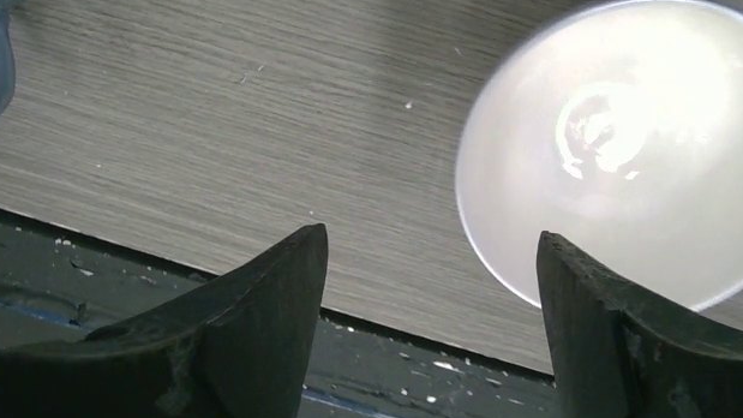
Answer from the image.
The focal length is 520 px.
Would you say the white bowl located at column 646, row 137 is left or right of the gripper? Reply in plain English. To bring the tool in line with the white bowl located at column 646, row 137, nudge it right.
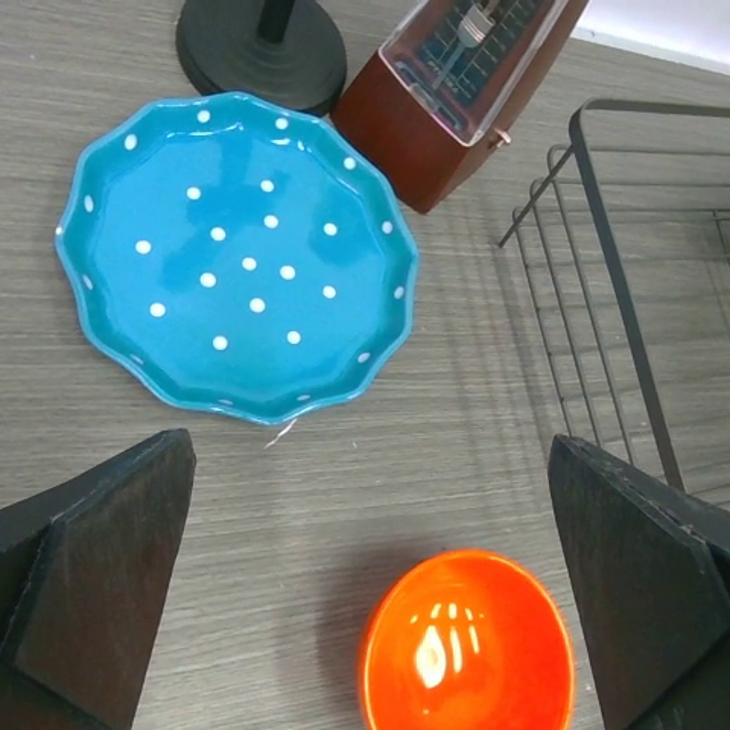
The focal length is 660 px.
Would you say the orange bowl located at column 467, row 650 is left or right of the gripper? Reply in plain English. To bring the tool in line with the orange bowl located at column 467, row 650, nudge it right.
